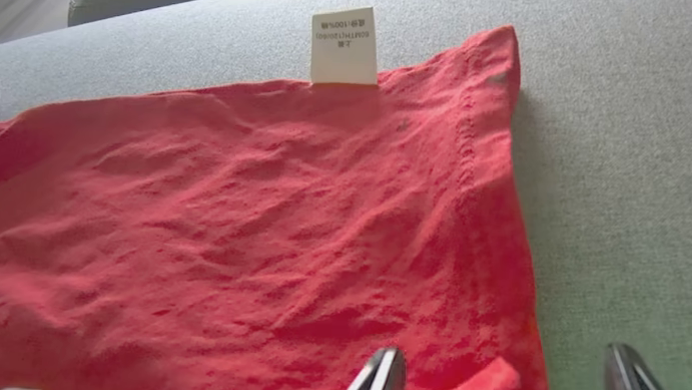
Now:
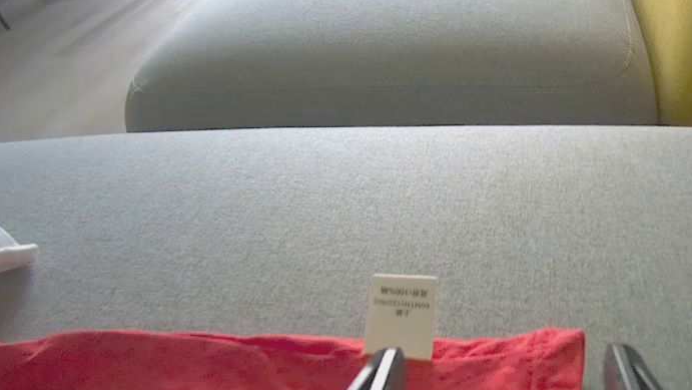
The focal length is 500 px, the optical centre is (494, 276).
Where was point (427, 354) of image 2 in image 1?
[372, 80]
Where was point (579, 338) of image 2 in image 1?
[510, 34]
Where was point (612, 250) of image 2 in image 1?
[545, 4]
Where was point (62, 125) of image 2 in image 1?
hidden
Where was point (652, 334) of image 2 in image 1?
[584, 49]
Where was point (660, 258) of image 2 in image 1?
[590, 3]
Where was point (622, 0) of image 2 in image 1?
out of view
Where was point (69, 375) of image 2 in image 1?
[39, 144]
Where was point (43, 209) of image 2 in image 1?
out of view
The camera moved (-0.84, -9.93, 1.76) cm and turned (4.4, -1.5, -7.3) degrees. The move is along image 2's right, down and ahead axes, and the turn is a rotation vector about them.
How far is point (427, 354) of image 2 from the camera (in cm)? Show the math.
In image 1: (372, 80)
Lens distortion: small
Without the rotation = (372, 80) rotated by (-4.4, 1.5, 7.3) degrees = (411, 111)
Parallax in y = 111 - 354 = -243 px
Pixels from centre = 111 - 276 = -165 px
Depth = (focal length * move down - pixels from centre * move ahead) / parallax = (500 * (-9.93) - (-165) * 1.76) / (-243) = (-4965 - (-290.4)) / (-243) = -4674.6 / (-243) = 19.2 cm
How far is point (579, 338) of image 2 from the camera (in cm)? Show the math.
In image 1: (510, 34)
Lens distortion: small
Without the rotation = (510, 34) rotated by (-4.4, 1.5, 7.3) degrees = (550, 84)
Parallax in y = 84 - 338 = -254 px
Pixels from centre = 84 - 276 = -192 px
Depth = (focal length * move down - pixels from centre * move ahead) / parallax = (500 * (-9.93) - (-192) * 1.76) / (-254) = (-4965 - (-337.92)) / (-254) = -4627.08 / (-254) = 18.2 cm
